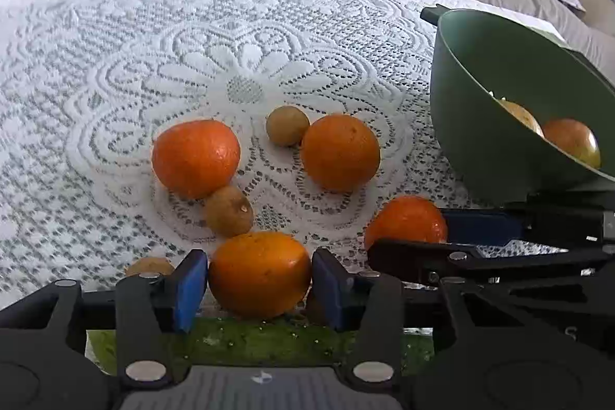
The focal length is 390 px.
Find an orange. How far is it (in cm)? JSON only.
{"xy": [260, 273], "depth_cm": 13.7}
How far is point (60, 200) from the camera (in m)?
0.204
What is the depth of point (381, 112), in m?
0.288
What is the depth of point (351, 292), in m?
0.106
